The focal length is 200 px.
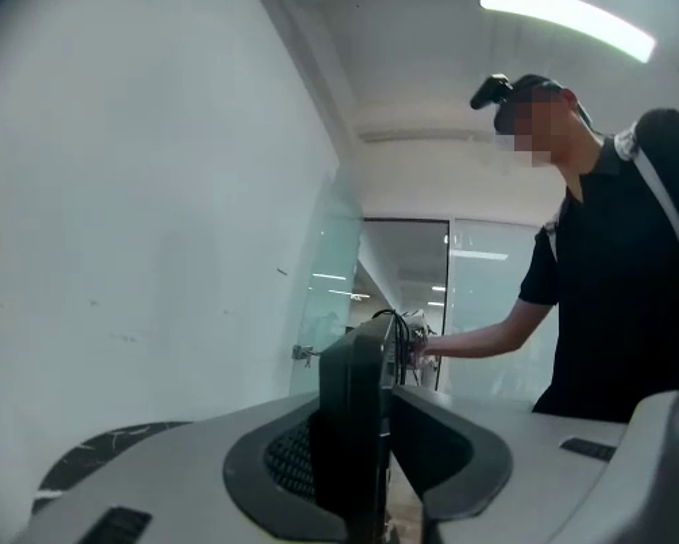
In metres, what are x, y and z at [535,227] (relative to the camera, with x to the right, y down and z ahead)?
(1.893, -0.489, 1.480)

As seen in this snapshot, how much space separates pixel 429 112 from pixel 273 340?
2.49 metres

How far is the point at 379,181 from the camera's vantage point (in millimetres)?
2150

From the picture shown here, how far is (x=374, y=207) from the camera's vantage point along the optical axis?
212.0 cm

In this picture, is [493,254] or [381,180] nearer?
[493,254]

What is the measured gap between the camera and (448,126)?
5.793ft

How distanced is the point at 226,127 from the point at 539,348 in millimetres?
2564

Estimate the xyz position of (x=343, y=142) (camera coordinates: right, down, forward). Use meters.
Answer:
(0.020, -1.500, 2.187)

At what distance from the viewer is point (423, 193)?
6.410 ft

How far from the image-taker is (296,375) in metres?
0.99

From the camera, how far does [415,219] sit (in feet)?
6.37

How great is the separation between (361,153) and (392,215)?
3.071ft

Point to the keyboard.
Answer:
(354, 433)

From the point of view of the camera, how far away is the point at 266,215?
1003 millimetres

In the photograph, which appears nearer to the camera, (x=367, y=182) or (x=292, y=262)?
(x=292, y=262)

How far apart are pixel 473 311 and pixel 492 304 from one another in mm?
189

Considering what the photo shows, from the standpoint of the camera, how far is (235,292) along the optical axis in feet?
2.77

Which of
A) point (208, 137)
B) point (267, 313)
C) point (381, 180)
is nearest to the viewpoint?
point (208, 137)
